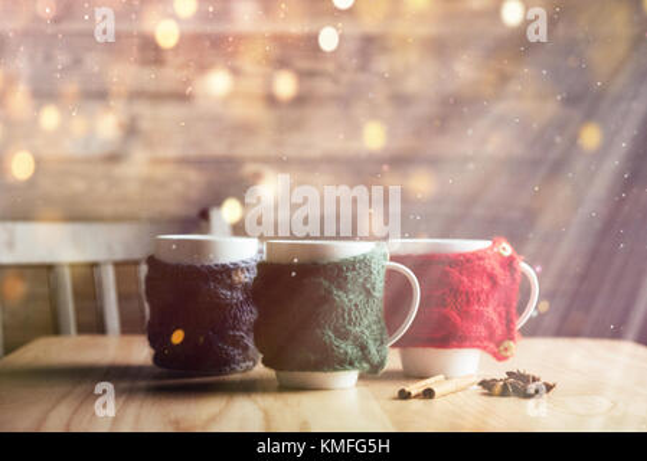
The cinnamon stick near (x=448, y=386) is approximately 1.0 cm in width.
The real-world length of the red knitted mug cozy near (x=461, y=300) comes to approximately 9.9 cm.
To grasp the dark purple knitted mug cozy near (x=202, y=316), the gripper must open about 9.6 cm.
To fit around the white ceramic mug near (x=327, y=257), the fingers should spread 10.9 cm.
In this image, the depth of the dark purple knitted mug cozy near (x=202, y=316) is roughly 83.7 cm.
